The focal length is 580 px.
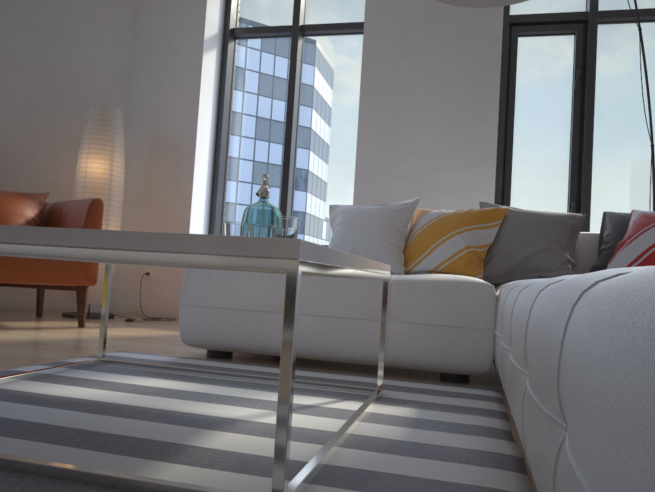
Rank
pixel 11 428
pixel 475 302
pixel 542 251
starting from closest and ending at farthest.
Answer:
pixel 11 428 < pixel 475 302 < pixel 542 251

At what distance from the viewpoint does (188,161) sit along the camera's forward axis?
15.3ft

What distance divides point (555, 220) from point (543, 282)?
192 cm

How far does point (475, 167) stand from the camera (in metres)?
4.12

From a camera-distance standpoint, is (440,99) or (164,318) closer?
(440,99)

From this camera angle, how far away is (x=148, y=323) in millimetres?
4102

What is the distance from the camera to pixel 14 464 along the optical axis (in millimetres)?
1030

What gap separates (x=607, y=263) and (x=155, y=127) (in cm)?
351

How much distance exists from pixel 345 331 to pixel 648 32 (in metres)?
3.58

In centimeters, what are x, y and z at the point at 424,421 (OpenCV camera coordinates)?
(27, 48, 161)

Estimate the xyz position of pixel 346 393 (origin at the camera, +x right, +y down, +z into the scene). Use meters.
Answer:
(0.06, 0.49, 1.93)

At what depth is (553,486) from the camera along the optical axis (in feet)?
2.13

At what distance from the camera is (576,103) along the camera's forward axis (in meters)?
4.39

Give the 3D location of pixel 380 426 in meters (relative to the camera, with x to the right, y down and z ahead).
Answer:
(0.14, 0.47, 1.51)

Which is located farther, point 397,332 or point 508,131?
point 508,131

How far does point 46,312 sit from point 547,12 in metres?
4.47

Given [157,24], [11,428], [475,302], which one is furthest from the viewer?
[157,24]

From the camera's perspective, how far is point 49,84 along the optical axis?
4523mm

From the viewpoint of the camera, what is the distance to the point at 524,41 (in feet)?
14.9

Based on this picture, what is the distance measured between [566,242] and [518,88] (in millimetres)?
2042

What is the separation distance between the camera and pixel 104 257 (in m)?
1.02

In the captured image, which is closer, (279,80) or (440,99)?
(440,99)

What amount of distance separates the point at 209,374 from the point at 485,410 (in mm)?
959
